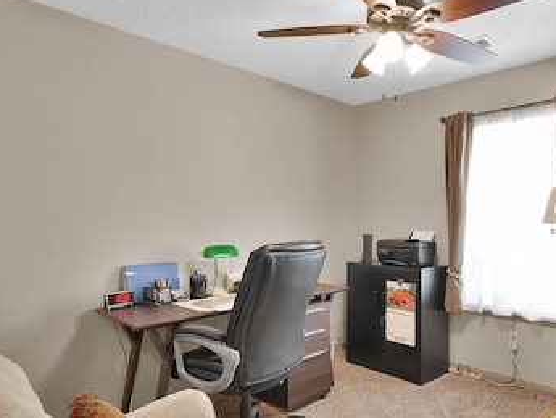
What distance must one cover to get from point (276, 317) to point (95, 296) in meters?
1.27

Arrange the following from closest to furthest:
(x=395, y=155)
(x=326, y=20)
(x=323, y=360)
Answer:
(x=326, y=20), (x=323, y=360), (x=395, y=155)

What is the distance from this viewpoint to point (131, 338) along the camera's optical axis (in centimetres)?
288

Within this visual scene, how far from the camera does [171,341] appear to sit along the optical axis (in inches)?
99.7

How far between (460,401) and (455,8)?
252cm

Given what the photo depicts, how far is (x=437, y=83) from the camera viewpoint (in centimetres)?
360

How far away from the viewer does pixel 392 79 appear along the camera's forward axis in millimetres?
3585

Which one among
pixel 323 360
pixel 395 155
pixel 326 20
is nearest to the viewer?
pixel 326 20

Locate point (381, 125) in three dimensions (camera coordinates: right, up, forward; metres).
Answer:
(1.02, 0.81, 4.15)

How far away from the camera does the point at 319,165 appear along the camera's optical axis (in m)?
4.13

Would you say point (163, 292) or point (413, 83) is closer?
point (163, 292)

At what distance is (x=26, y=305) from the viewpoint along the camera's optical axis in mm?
2687

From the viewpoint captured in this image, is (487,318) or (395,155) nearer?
(487,318)

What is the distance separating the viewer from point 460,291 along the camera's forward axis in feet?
10.8

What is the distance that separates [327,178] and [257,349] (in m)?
2.27

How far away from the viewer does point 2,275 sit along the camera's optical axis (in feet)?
8.61

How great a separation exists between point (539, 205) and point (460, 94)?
117 cm

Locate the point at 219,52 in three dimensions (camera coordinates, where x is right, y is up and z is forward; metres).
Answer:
(-0.37, 1.11, 3.27)

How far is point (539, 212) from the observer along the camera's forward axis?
2880 millimetres

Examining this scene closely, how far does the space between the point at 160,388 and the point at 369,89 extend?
2.86 m

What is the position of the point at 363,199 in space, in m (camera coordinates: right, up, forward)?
(0.89, 0.10, 4.32)

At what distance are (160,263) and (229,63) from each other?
158 centimetres

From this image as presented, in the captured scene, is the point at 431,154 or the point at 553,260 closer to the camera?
the point at 553,260
